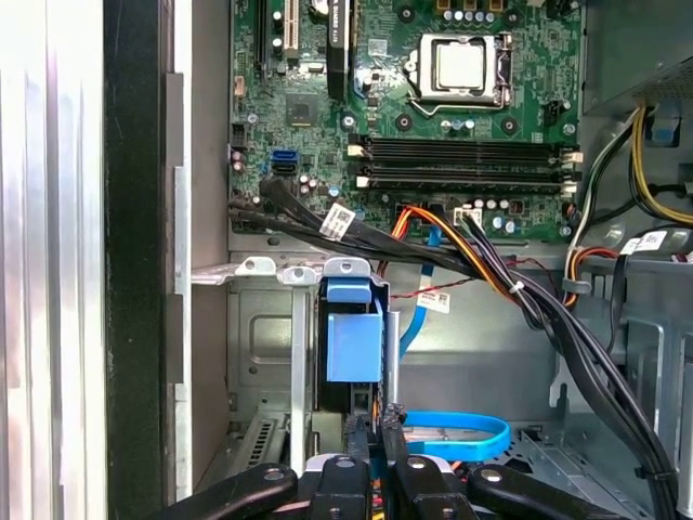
Prompt: Ranking the silver metal cage at pixel (263, 325) and the disk at pixel (356, 350) by distance from the camera, which comes out farther?
Response: I think the silver metal cage.

Prompt: Ranking point (379, 346) and point (249, 124) by distance from the camera, which comes out farther?
Response: I think point (249, 124).

Prompt: Ranking point (480, 26) and point (367, 342) by distance from the camera, which comes out farther?
Response: I think point (480, 26).

Prompt: Calculate the distance from the silver metal cage at pixel (263, 325) to point (480, 26).
Response: Roughly 10.3 inches in a straight line.

Prompt: Work out how far point (379, 346) is from the disk at pixel (356, 350).
Response: Close to 0.4 inches.

Prompt: What is the Euclidean distance between point (512, 376) and point (687, 143)?
Response: Looks like 8.5 inches.

Prompt: Say the depth of point (687, 143).
Response: Close to 12.4 inches.

